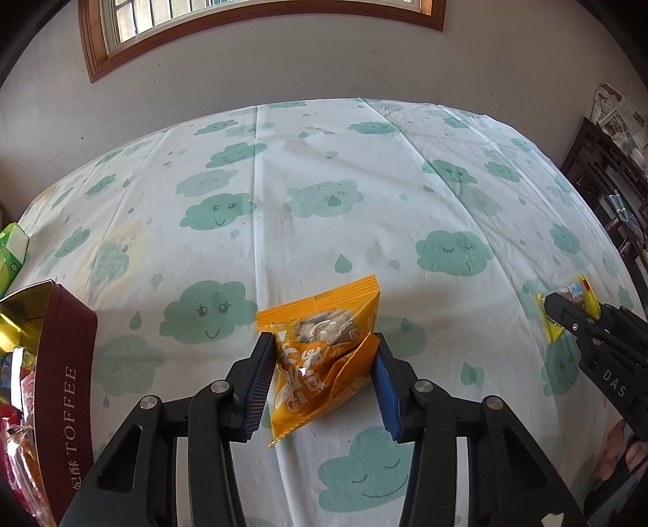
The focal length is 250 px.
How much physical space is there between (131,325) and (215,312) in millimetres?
69

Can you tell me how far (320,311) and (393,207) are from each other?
0.408 ft

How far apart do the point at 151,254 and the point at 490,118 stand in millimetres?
651

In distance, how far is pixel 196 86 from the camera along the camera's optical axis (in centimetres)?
69.7

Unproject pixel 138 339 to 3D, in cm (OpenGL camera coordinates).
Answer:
(-12.2, -4.2, -12.9)

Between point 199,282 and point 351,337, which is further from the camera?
point 199,282

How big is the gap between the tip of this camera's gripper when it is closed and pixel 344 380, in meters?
0.039

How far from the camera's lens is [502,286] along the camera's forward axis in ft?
0.496

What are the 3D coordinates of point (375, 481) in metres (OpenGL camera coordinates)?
(0.026, -0.102, -0.090)

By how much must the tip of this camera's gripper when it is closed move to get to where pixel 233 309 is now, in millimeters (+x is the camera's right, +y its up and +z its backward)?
(-54, 14, -13)

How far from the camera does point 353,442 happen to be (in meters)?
0.103

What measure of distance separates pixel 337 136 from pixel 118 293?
0.915 feet

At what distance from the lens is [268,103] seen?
0.834 m

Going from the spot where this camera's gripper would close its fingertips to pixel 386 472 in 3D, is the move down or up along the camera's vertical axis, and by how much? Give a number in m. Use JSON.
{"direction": "down", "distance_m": 0.063}

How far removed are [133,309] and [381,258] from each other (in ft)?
0.593

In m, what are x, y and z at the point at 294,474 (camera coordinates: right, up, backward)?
(-0.014, -0.097, -0.093)

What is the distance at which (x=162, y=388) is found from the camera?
0.373ft

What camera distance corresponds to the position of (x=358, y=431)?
106mm

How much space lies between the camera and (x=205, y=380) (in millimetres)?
119

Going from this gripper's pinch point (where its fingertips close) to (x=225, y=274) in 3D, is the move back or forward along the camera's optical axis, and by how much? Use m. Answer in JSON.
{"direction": "forward", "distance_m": 0.027}

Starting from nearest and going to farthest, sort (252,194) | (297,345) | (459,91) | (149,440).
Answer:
(149,440)
(297,345)
(252,194)
(459,91)

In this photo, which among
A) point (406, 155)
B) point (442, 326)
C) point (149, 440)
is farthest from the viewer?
point (406, 155)

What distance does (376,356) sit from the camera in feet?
0.318

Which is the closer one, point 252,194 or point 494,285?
point 494,285

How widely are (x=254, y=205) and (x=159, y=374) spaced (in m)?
0.144

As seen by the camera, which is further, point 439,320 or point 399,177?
point 399,177

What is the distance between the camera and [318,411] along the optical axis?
3.64 inches
